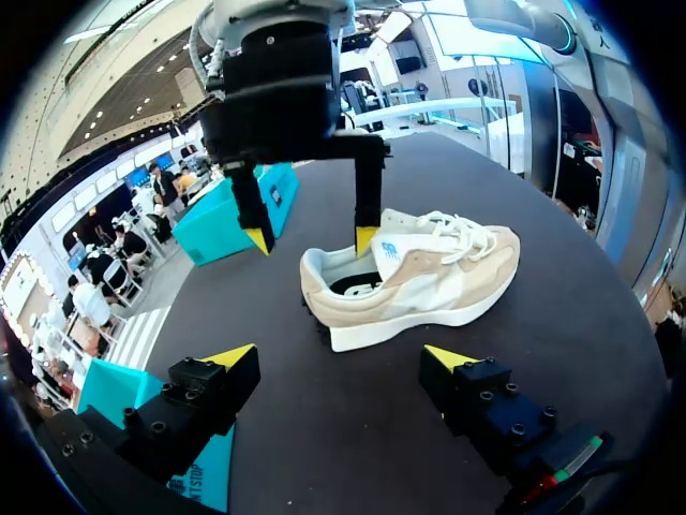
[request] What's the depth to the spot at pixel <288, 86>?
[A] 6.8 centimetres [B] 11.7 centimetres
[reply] A
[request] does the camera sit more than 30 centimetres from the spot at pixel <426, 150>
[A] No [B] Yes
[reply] B
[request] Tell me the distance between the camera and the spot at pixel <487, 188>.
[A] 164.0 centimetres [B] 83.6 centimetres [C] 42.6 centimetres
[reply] C
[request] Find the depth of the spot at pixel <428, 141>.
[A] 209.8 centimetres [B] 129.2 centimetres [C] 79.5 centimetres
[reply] C
